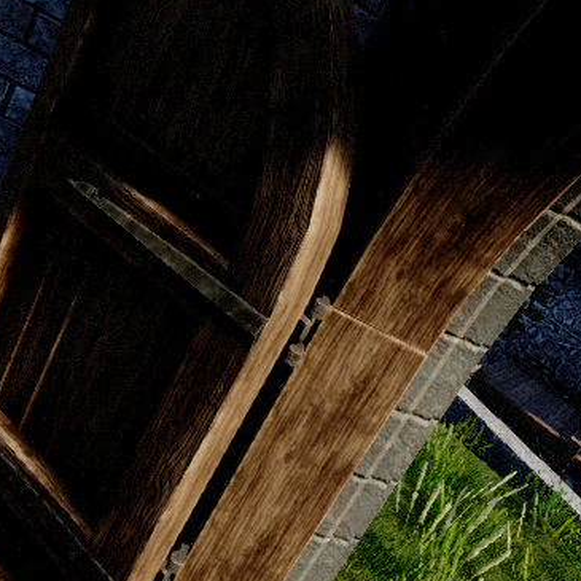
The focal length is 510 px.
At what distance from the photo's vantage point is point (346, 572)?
3759 millimetres

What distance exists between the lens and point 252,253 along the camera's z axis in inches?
64.0

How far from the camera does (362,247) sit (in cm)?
172

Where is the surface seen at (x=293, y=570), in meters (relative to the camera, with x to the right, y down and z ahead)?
(0.04, 1.28, 2.42)

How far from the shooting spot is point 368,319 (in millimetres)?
1782

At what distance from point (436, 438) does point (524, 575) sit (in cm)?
171

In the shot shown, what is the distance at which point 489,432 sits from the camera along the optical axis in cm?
740

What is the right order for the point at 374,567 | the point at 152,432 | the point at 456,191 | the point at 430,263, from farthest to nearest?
the point at 374,567 > the point at 152,432 > the point at 430,263 > the point at 456,191

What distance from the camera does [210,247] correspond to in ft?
5.72

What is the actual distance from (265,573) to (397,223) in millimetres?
1571

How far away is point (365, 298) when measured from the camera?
1750 mm

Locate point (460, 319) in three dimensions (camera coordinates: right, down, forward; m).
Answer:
(0.68, 0.11, 1.93)

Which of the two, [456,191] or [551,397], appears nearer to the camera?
[456,191]

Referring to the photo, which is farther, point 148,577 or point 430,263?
point 148,577

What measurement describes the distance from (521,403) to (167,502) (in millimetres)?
13660

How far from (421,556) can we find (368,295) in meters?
2.67

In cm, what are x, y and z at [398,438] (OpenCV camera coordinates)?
(48, 64, 219)

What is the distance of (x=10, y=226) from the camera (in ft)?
7.29

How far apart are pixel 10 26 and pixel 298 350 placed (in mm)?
2208

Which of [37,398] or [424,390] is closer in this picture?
[424,390]

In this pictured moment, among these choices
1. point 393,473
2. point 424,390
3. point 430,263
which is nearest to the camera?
point 430,263

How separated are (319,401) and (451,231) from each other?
802 mm

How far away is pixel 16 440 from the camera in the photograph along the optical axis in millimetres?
2341
